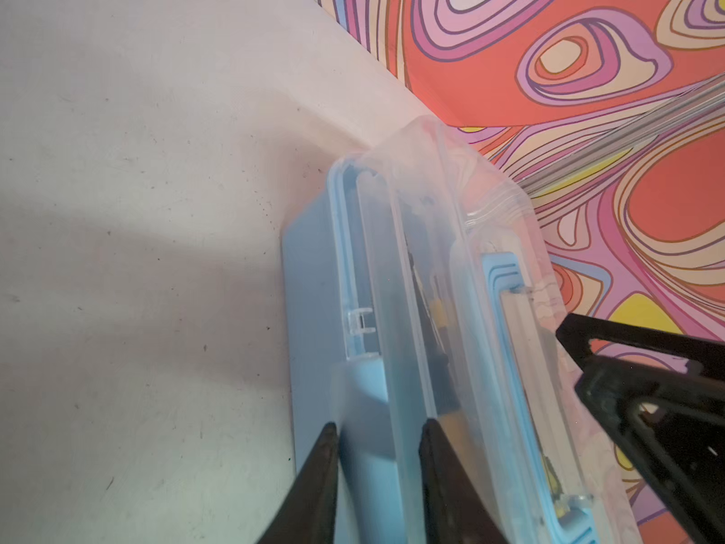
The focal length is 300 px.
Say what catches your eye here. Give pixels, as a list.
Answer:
- blue latch (363, 391)

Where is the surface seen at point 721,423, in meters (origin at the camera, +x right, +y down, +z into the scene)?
(0.099, 0.039, 0.079)

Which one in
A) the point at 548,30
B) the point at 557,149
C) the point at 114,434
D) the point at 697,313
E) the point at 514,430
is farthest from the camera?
the point at 557,149

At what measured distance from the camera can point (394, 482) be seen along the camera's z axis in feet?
0.281

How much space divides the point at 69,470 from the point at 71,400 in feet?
0.077

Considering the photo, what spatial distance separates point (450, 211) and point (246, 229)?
0.135m

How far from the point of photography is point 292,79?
278mm

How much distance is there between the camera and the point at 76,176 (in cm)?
15.0

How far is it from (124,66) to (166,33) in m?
0.045

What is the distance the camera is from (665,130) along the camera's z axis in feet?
1.821

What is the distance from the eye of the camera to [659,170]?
0.559 meters

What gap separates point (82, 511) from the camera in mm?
121

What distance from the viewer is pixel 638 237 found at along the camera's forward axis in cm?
56.6

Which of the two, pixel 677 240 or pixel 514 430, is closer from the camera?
pixel 514 430

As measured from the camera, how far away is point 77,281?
140 millimetres

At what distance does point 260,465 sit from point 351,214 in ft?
0.436

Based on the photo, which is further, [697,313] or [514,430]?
[697,313]

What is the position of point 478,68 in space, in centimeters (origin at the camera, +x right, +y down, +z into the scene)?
(18.7, -30.4, 47.2)
